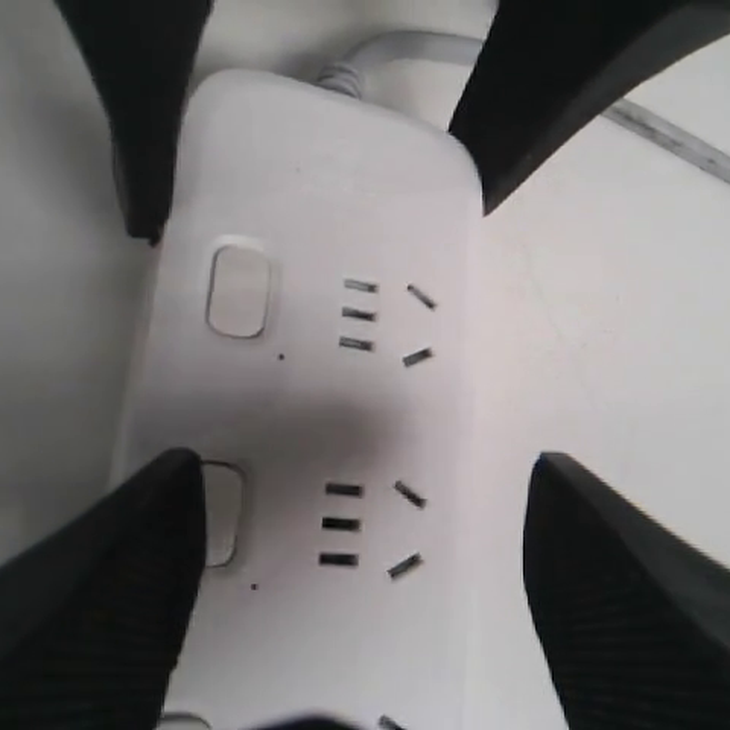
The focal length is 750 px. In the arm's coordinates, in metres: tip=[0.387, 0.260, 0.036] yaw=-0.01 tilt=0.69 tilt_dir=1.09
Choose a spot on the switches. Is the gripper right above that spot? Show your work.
Switches: at (238, 291)
Going straight down, the gripper lands at: (326, 540)
Gap right in the image ≈ -0.019 m
Gap up in the image ≈ 0.046 m
Image right, in the arm's axes = (cos(yaw), sin(yaw)) = (cos(-0.01), sin(-0.01)) = (1.000, -0.010)
Image up, in the arm's axes = (-sin(yaw), cos(yaw)) = (0.010, 1.000)
Move = gap right * image right + gap up * image up = -0.019 * (1.000, -0.010) + 0.046 * (0.010, 1.000) = (-0.019, 0.046) m
New position = tip + move = (0.387, 0.260) + (-0.019, 0.046) = (0.368, 0.306) m
Length of the move = sqrt((-0.019)^2 + 0.046^2) = 0.050 m
Lined up (within 0.02 m)? 0.050 >= 0.02, so no
